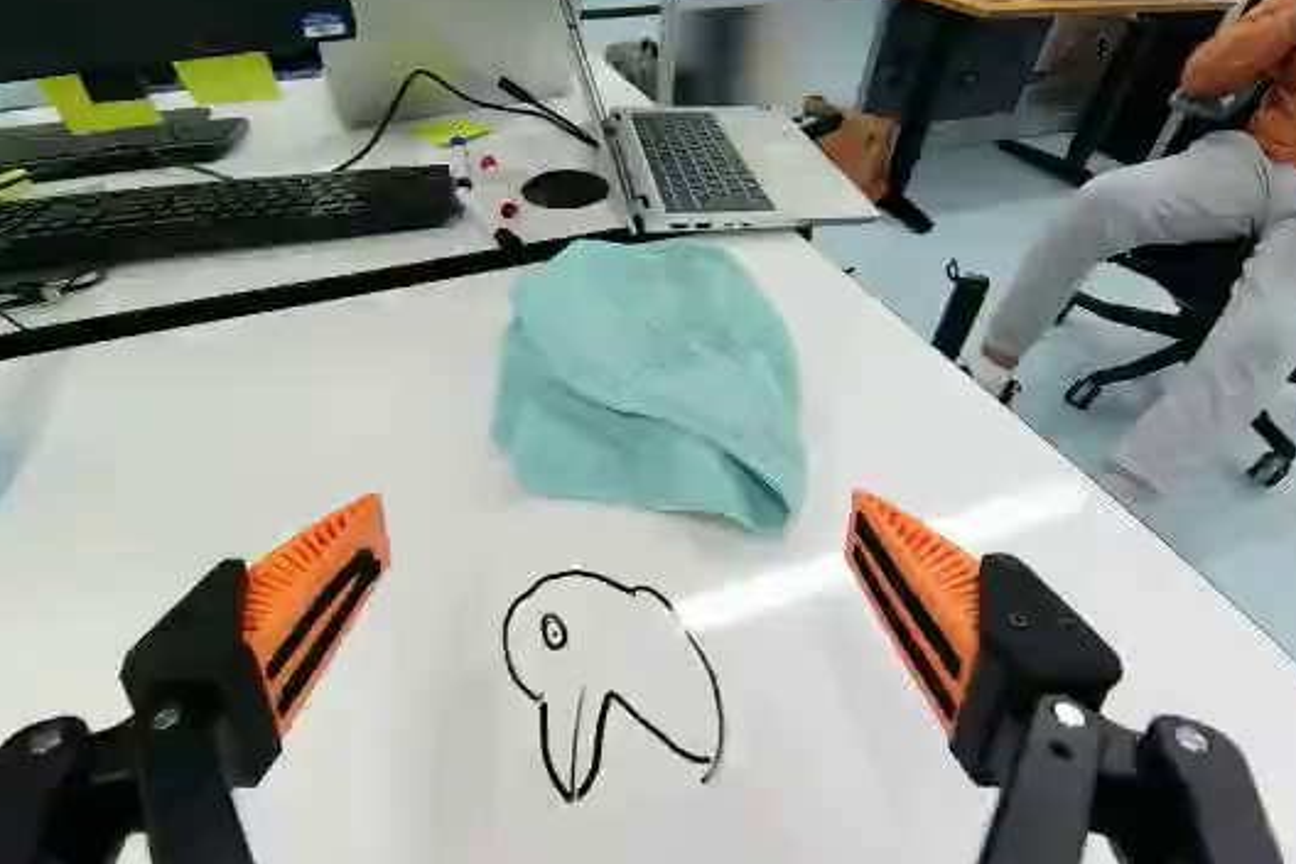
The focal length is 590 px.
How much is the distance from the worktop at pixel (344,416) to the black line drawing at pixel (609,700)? 9.4 in
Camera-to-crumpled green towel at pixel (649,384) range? 13.6 in
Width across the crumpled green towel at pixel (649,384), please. 7.6 in
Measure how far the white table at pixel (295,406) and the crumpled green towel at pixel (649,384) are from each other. 9.0 in
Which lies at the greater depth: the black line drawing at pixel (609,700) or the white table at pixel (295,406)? the white table
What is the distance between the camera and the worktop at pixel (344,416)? 14.7 in
